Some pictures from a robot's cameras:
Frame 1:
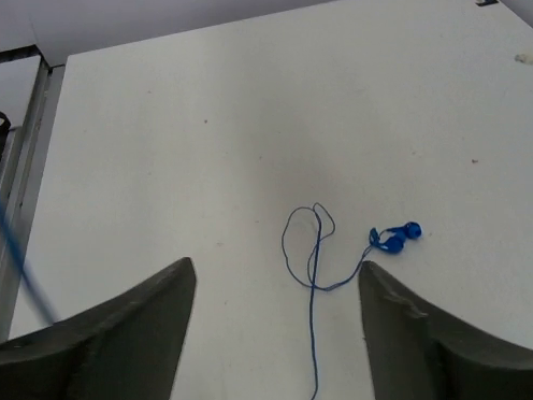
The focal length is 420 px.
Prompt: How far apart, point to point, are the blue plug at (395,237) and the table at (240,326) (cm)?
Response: 16.5

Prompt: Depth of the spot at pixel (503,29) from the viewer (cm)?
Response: 60.8

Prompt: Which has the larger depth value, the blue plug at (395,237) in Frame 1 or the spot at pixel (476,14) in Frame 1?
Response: spot at pixel (476,14) in Frame 1

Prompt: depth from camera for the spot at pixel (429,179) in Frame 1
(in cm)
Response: 44.2

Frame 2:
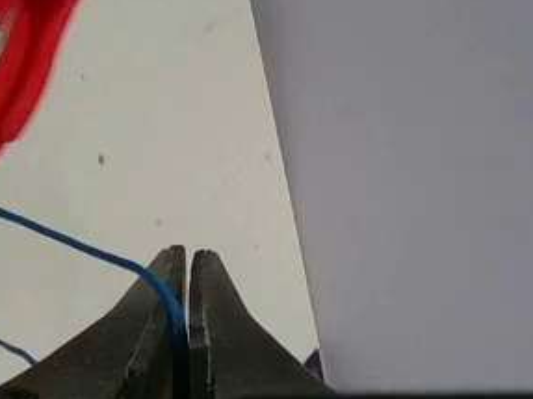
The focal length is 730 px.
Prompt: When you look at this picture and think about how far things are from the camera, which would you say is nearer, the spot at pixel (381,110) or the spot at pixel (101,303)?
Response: spot at pixel (101,303)

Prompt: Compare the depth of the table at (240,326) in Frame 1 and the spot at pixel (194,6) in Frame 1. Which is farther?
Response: spot at pixel (194,6) in Frame 1

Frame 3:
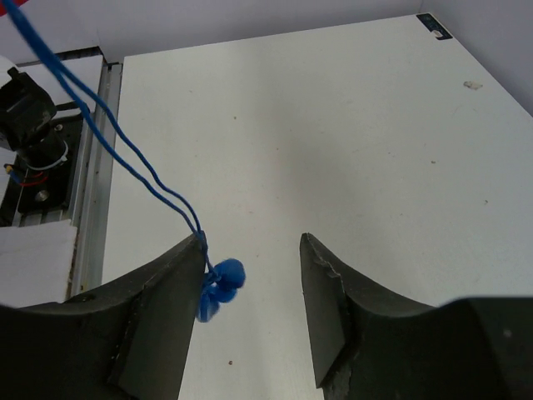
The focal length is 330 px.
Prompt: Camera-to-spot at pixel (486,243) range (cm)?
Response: 41.8

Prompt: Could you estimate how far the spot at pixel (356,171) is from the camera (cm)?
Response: 49.2

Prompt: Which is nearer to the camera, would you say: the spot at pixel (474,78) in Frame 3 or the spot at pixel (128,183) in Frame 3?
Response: spot at pixel (128,183) in Frame 3

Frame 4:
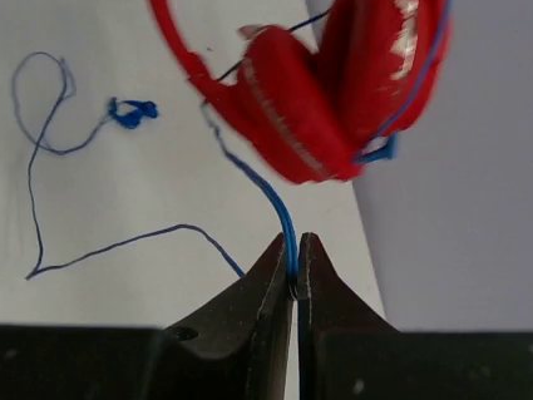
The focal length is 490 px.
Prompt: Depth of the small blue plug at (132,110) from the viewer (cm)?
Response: 51.1

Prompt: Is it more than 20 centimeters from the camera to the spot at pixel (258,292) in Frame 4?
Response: no

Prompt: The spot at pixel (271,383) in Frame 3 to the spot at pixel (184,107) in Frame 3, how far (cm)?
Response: 46.7

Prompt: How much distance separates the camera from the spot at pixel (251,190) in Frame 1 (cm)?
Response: 46.8

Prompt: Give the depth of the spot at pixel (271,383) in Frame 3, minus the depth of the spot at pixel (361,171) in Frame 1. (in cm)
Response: -12.3

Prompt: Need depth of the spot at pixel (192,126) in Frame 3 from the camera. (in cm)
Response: 56.2

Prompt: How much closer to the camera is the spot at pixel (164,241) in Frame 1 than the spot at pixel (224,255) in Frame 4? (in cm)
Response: 11.5

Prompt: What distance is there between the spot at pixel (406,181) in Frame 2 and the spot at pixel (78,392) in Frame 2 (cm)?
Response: 57.1

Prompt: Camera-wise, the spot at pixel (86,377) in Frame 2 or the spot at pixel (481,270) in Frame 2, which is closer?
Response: spot at pixel (86,377) in Frame 2

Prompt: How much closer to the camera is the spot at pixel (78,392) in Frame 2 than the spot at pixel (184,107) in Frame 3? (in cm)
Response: 51.6

